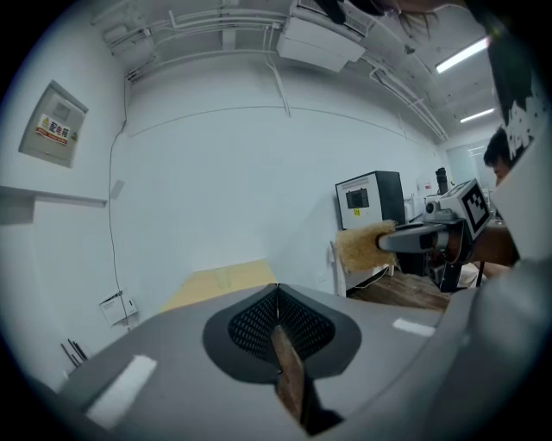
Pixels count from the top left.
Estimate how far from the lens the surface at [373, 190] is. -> Roughly 28.5 inches.
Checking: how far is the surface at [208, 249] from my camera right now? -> Roughly 36.9 inches.
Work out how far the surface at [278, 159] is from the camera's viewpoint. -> Roughly 42.0 inches.
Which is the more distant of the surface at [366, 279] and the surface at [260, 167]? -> The surface at [366, 279].
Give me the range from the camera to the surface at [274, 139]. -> Roughly 41.9 inches.
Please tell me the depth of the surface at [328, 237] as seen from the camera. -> Roughly 45.5 inches.
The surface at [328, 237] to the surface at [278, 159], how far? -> Roughly 32.8 inches.
